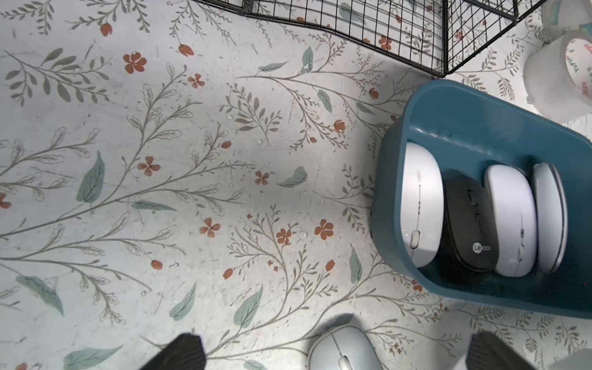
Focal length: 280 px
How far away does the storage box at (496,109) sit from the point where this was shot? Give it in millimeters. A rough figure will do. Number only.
235
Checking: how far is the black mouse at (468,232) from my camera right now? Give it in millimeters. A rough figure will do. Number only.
240
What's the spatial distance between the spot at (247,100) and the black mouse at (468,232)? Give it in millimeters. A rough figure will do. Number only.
227
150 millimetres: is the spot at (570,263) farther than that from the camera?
Yes
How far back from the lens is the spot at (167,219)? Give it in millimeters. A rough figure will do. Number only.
225
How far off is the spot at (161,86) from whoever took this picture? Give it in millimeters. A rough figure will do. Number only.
242
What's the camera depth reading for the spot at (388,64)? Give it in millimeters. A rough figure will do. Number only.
292
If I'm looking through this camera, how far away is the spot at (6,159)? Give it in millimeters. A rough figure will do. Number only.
214
